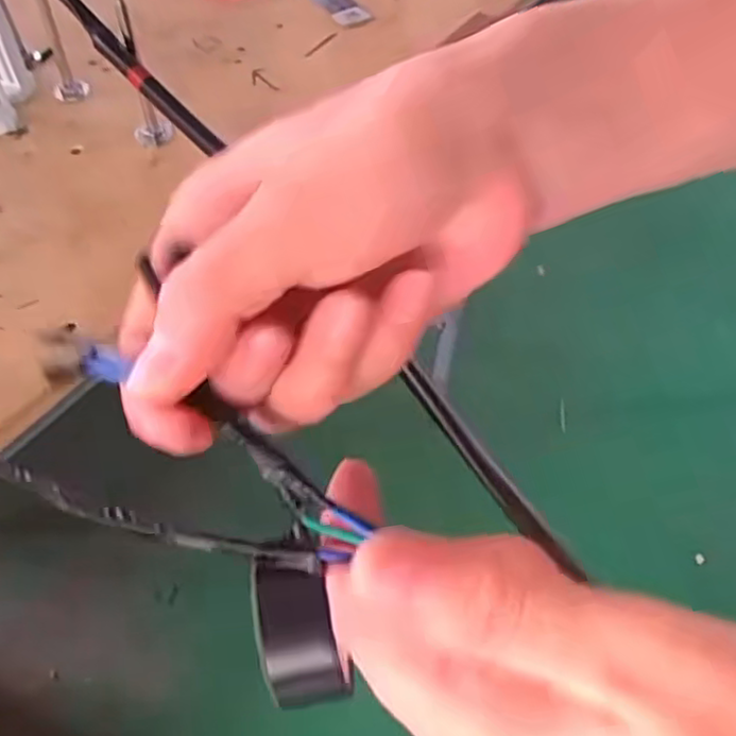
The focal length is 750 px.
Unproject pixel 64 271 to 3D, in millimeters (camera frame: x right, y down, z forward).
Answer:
(-177, -56, 425)

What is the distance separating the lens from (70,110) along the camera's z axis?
19.91 inches

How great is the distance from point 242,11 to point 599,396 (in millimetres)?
1104

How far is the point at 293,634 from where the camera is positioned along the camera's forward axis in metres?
0.191

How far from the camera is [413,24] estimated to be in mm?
566

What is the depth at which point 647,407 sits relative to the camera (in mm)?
1488

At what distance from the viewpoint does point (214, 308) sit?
16.9cm

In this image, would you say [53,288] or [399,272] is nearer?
[399,272]

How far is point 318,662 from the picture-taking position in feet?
0.619

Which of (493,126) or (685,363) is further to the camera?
(685,363)

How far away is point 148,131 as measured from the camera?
0.491m

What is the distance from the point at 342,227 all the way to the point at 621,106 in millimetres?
92

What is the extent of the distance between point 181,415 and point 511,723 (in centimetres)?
9.5

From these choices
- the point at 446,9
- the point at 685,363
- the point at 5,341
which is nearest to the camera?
the point at 5,341

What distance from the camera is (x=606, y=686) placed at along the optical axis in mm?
145

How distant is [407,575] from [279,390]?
0.058 metres

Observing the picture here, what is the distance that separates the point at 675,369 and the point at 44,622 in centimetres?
118.0

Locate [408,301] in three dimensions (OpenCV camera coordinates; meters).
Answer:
(0.010, -0.017, 0.184)

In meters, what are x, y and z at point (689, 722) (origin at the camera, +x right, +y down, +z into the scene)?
(0.057, 0.063, 0.141)

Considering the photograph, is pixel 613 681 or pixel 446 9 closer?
pixel 613 681

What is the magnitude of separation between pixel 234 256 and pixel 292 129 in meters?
0.040

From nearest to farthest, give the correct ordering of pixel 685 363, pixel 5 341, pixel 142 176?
pixel 5 341 → pixel 142 176 → pixel 685 363

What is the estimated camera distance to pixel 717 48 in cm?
21.7
